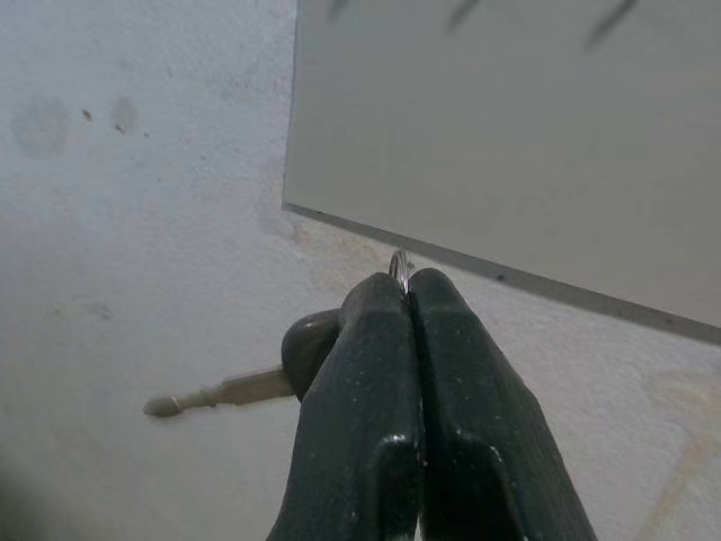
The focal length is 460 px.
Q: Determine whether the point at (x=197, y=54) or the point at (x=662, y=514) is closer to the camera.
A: point at (x=662, y=514)
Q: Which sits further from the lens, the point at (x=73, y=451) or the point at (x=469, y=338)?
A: point at (x=73, y=451)
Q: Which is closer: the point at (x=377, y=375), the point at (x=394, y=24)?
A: point at (x=377, y=375)
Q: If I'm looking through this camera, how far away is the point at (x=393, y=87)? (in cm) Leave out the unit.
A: 21.1
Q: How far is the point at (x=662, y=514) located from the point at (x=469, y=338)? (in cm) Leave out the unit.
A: 23.1
